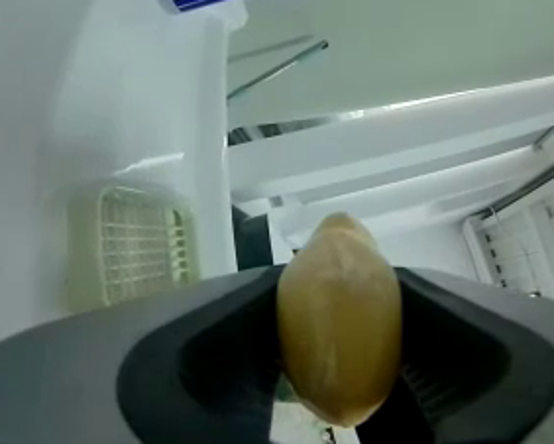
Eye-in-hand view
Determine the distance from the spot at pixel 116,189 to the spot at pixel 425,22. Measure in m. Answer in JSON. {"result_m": 0.847}
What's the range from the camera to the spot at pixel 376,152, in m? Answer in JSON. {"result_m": 1.105}
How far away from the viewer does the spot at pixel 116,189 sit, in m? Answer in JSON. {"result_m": 0.189}
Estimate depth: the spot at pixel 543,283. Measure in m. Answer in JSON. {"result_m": 2.423}
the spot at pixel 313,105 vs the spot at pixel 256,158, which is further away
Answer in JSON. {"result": "spot at pixel 256,158"}
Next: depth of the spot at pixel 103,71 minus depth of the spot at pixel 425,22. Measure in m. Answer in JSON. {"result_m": -0.439}
